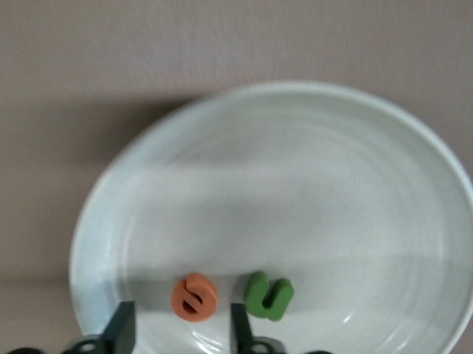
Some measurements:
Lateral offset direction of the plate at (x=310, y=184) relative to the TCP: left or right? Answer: right
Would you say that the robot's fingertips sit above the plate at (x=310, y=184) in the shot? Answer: no
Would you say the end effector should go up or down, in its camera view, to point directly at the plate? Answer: up
